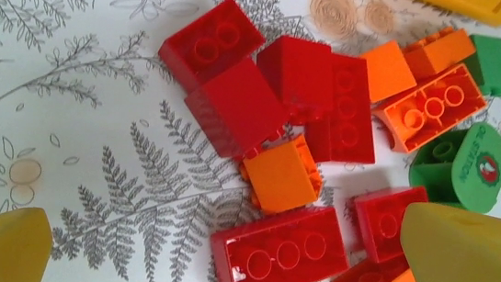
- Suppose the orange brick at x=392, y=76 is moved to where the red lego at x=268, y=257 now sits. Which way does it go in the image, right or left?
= left
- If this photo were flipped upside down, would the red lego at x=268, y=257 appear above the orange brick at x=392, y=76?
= yes
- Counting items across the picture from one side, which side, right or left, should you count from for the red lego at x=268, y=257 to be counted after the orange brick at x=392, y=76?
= right
